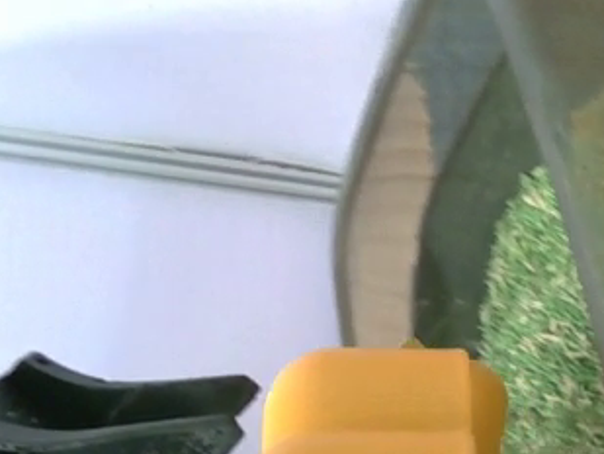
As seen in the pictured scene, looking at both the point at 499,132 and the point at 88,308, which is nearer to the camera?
the point at 499,132

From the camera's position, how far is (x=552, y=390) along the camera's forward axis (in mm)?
305

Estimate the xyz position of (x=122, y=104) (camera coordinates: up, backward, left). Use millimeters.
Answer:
(138, -938, 204)

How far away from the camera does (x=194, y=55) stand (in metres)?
0.846

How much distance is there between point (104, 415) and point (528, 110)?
0.941ft

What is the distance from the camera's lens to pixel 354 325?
363 millimetres

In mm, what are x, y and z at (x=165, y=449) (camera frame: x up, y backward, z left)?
(-93, -321, 57)

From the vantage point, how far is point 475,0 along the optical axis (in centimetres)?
26.9

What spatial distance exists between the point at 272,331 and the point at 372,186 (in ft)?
2.026

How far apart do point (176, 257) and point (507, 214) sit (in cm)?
64.9

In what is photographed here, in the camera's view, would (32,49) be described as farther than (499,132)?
Yes

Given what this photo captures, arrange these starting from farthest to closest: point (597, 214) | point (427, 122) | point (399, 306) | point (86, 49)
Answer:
point (86, 49)
point (399, 306)
point (427, 122)
point (597, 214)

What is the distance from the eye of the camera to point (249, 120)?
94.6 centimetres

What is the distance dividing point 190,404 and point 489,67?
0.217 meters

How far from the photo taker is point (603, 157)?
161 millimetres

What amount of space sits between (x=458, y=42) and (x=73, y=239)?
751 millimetres

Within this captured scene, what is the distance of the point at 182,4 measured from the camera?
781mm

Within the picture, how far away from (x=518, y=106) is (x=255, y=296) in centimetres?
66.4

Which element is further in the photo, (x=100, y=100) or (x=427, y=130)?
(x=100, y=100)

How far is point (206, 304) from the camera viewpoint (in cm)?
95.9

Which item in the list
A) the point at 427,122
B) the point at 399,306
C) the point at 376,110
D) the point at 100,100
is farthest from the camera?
the point at 100,100

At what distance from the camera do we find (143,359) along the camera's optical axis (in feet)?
3.016

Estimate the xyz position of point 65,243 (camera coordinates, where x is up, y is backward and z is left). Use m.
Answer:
(-0.023, -0.961, 0.280)
